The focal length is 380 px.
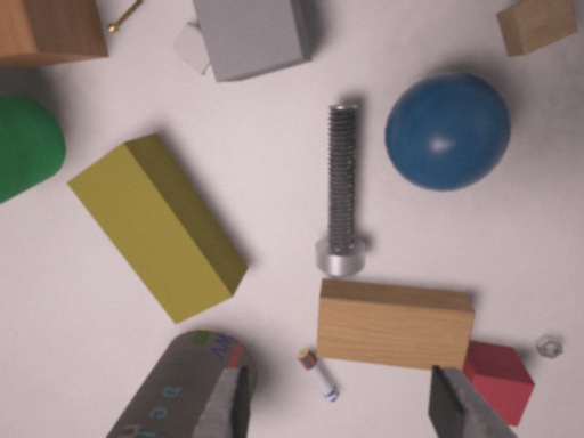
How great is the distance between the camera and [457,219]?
0.228m

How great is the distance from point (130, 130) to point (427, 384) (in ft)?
0.873

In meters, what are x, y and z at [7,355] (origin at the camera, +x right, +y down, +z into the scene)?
(-0.243, 0.117, 0.326)

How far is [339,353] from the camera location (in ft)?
0.799

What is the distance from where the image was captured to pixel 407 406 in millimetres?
282

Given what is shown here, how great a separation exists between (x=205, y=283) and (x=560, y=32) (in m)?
0.217

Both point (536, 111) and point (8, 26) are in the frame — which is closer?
point (8, 26)

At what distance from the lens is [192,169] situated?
0.794 feet

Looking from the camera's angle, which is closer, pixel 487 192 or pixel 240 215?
pixel 487 192

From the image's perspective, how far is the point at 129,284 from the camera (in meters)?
0.281

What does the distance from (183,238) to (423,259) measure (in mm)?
148

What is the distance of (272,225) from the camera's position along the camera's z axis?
0.247 m

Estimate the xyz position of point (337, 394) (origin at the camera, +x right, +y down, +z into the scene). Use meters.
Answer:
(0.033, 0.128, 0.278)

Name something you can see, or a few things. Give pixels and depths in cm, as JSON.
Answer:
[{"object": "block", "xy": [394, 324], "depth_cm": 23.0}, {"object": "bolt", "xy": [341, 189], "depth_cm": 21.0}, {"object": "cube", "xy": [535, 24], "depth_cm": 17.0}, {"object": "plug", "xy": [194, 49], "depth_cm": 20.8}, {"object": "ball", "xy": [447, 131], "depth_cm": 15.9}, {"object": "can", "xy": [183, 386], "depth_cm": 22.8}]

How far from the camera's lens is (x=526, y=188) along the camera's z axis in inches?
8.51

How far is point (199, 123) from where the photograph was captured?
0.231 m

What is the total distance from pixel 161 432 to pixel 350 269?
0.132 m
